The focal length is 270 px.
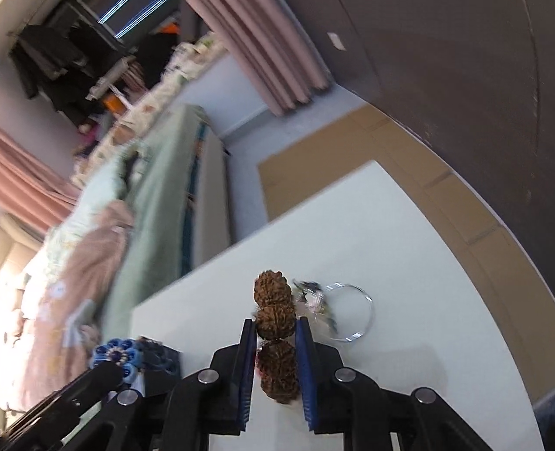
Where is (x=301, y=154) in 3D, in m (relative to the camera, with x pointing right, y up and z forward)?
(0.116, 0.346, 1.261)

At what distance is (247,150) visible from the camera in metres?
1.611

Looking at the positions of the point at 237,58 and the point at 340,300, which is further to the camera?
the point at 237,58

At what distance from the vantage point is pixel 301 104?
64.44 inches

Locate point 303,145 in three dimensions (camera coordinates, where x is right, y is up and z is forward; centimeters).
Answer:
(13.1, 40.2, 130.1)

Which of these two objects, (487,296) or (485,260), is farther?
(485,260)

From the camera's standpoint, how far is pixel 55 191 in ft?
5.040

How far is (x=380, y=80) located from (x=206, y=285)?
1024 millimetres

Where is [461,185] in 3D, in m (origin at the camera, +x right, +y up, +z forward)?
(0.575, 0.143, 0.694)

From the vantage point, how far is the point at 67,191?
5.306 ft

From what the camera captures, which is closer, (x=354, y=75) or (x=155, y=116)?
(x=354, y=75)

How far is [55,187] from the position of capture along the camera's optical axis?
1532 millimetres

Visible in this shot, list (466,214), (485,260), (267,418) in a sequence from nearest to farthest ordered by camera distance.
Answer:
(267,418), (485,260), (466,214)

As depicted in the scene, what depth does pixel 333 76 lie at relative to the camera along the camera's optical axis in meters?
1.529

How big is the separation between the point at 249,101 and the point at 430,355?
68.73 inches

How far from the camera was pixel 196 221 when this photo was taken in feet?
2.727

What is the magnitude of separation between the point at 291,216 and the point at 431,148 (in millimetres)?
805

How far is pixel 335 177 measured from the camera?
102.7 cm

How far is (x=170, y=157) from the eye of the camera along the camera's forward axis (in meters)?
0.897

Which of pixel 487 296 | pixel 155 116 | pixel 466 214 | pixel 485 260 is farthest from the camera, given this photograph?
pixel 155 116

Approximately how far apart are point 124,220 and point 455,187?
97.7cm

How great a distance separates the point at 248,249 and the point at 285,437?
22.0cm

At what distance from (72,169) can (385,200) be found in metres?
2.471
